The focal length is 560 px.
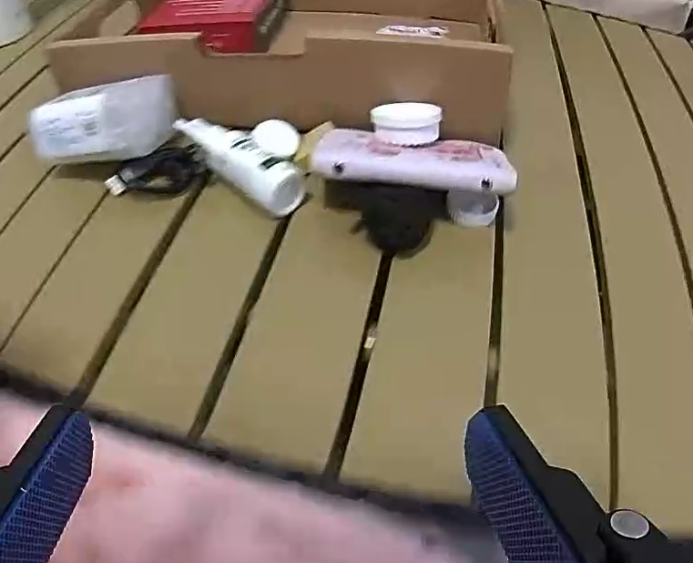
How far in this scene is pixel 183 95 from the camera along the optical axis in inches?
13.71

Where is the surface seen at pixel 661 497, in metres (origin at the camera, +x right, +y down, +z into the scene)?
(0.137, 0.092, 0.200)

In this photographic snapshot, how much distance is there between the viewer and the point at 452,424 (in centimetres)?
22.8

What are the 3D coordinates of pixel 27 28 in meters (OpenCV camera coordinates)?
(-0.358, -0.290, 0.518)

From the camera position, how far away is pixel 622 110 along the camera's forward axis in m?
0.390

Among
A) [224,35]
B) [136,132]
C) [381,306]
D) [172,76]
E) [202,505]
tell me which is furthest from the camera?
[224,35]

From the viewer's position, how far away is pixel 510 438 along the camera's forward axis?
0.101 meters

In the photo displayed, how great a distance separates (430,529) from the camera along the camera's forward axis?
0.651 ft

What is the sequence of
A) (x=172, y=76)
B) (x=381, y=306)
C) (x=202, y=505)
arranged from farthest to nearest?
(x=172, y=76), (x=381, y=306), (x=202, y=505)

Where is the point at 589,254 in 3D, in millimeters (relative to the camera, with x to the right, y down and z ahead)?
(136, -14, 291)

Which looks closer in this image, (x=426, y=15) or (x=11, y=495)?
(x=11, y=495)

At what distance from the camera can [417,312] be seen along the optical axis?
0.873ft

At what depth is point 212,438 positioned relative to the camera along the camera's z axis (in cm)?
22.2

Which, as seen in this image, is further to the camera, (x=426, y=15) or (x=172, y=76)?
(x=426, y=15)

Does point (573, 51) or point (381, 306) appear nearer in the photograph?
point (381, 306)

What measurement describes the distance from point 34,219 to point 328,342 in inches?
8.08

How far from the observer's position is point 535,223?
1.007 ft

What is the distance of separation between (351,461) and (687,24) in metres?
0.646

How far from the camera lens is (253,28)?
0.403 metres

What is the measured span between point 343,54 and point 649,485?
0.277m

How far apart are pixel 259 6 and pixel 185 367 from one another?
31.4 cm

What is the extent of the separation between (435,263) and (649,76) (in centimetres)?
32.4

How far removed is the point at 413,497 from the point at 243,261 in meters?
0.147
